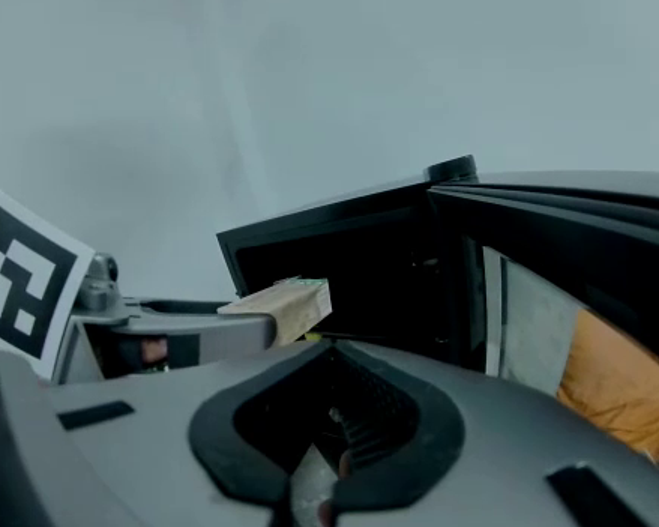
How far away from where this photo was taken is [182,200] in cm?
62.2

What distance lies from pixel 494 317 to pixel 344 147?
1.777 ft

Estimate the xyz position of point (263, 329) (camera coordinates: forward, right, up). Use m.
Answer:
(0.167, -0.050, -0.050)

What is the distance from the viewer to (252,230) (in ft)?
1.091

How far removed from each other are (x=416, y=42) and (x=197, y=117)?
73.7 cm

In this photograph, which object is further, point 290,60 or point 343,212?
point 290,60

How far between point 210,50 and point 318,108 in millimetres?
525

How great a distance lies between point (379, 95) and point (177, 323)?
600mm

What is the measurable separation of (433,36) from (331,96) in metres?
0.302

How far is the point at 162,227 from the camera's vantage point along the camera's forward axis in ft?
1.885

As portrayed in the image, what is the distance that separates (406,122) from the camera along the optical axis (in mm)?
460

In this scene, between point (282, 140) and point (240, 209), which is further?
point (240, 209)

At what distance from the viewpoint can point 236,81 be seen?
58.9cm

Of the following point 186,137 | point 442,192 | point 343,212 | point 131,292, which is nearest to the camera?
point 442,192

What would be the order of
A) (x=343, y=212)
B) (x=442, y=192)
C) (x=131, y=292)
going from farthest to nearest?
1. (x=131, y=292)
2. (x=343, y=212)
3. (x=442, y=192)

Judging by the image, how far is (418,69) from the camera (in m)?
0.391

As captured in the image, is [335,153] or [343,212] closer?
[343,212]

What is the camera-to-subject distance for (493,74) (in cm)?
32.2

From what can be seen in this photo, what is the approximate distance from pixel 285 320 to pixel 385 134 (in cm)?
50.7

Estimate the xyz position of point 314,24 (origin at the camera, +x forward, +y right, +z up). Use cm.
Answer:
(43.1, -5.0, 66.3)

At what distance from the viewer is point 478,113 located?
1.241 feet

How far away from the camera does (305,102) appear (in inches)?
21.47

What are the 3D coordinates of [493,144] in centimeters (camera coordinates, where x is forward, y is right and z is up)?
(39.2, 36.7, 25.6)
